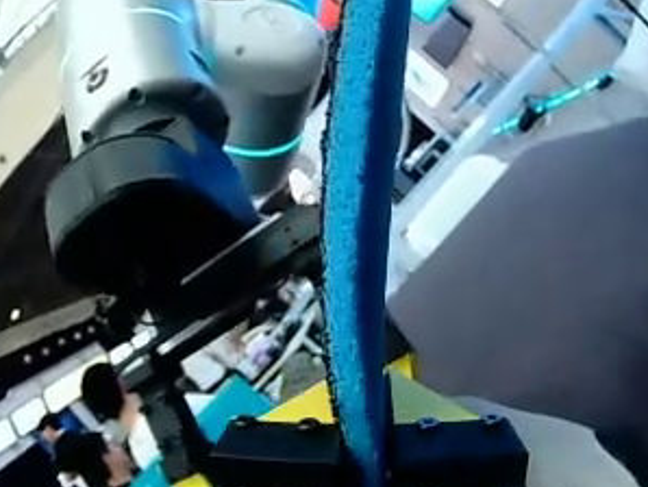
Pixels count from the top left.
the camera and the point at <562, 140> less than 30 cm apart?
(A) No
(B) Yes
(A)
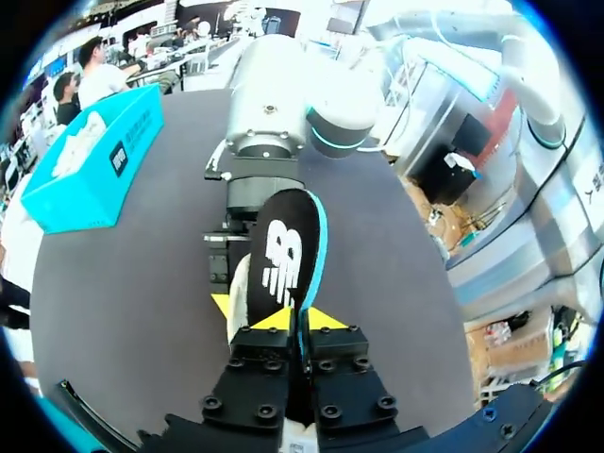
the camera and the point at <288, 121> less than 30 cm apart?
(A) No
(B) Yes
(B)
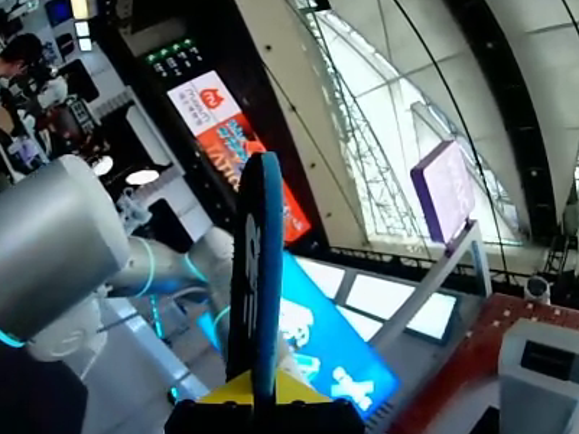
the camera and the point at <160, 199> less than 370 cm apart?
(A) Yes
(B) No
(B)
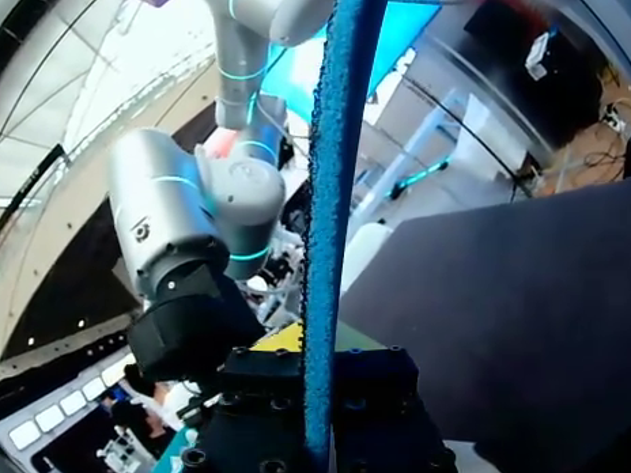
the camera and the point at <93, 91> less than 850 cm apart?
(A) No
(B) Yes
(B)
